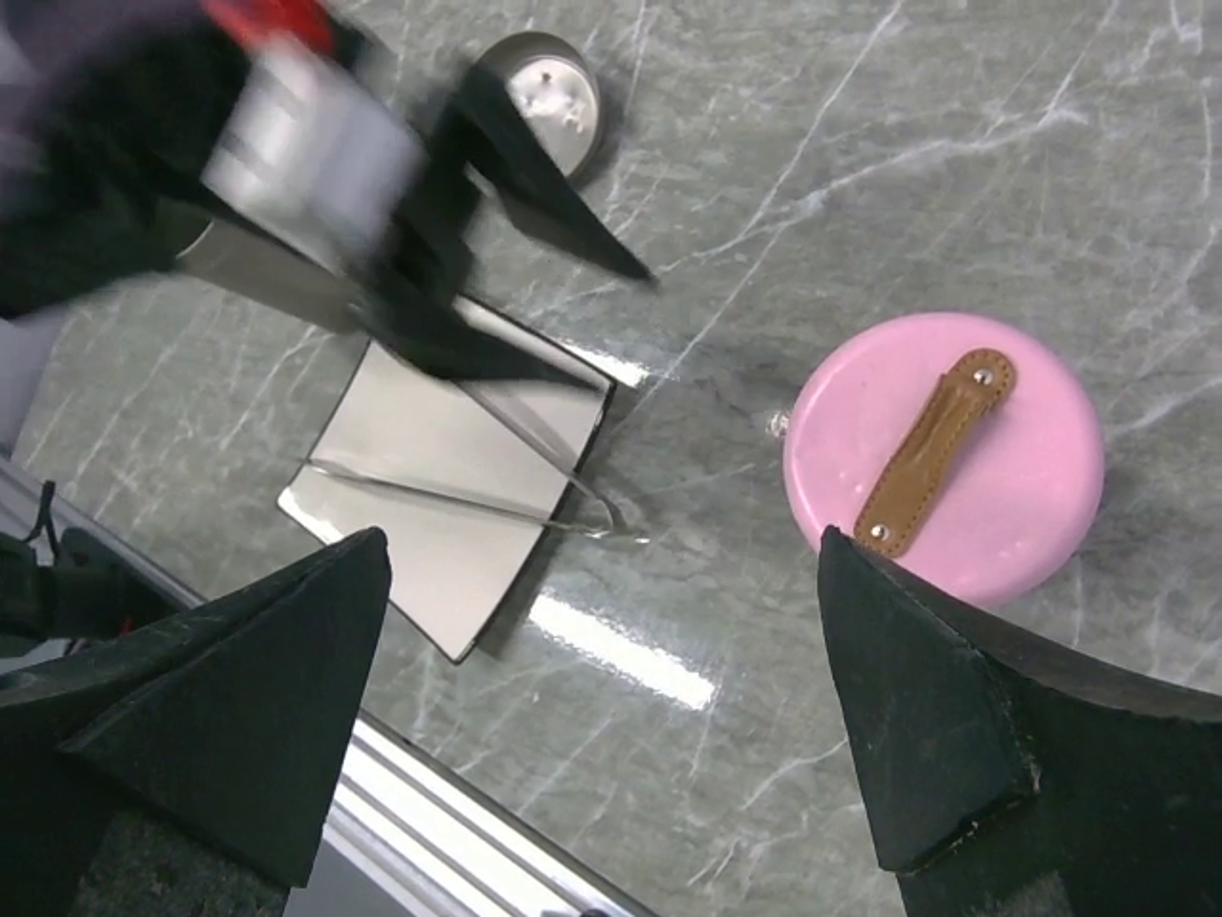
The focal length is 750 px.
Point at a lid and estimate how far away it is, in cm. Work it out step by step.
Location: (1016, 495)
Endpoints: (801, 397), (1096, 501)
Size in pixels = √((1096 − 801)² + (501 − 397)²) = 313 px
Actual size ≈ 10.4 cm
Depth = focal length × actual size / size in pixels = 750 × 10.4 / 313 = 24.9 cm
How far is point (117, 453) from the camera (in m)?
0.71
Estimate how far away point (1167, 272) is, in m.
0.38
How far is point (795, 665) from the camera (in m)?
0.43
